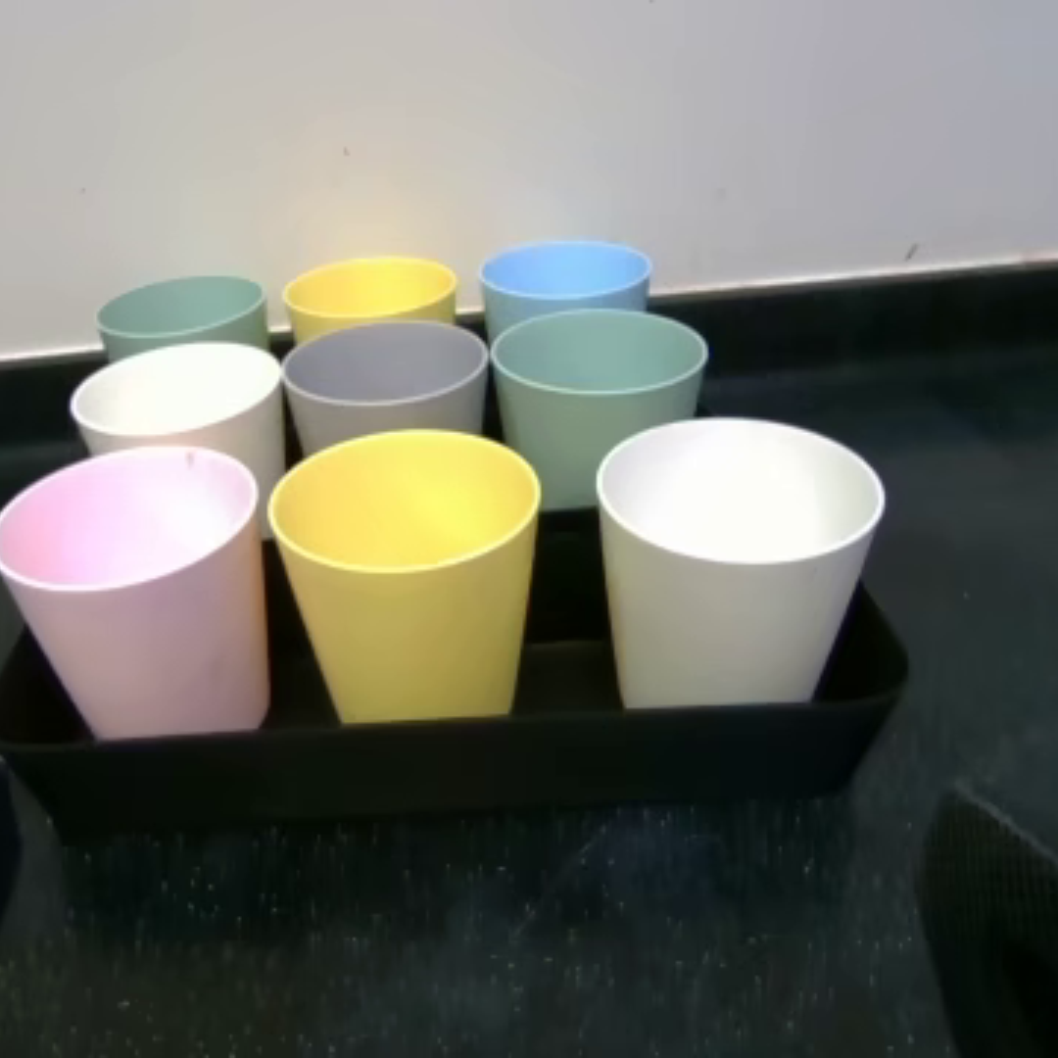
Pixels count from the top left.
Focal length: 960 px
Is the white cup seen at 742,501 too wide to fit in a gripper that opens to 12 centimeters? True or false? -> False.
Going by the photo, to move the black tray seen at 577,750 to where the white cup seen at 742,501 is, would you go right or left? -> Right.
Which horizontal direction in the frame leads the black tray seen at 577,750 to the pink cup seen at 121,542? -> Left.
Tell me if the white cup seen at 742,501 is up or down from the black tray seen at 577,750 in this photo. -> Up.
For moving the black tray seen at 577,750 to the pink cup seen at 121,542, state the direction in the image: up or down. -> Up.
